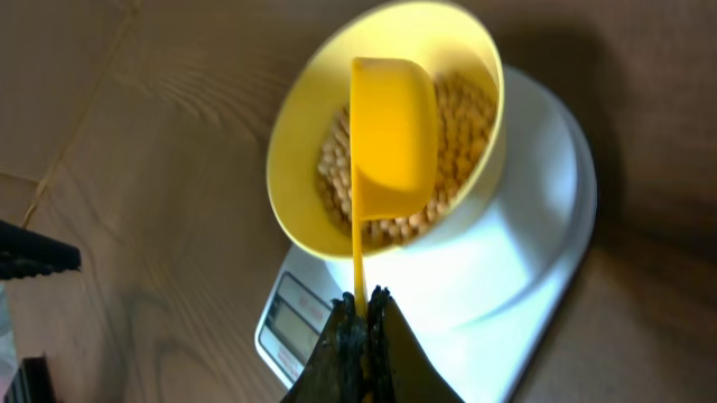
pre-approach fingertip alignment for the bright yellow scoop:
right 0.013m, up 0.048m
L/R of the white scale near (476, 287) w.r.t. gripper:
right
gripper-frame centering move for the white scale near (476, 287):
right 0.052m, down 0.027m
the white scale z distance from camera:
0.155m
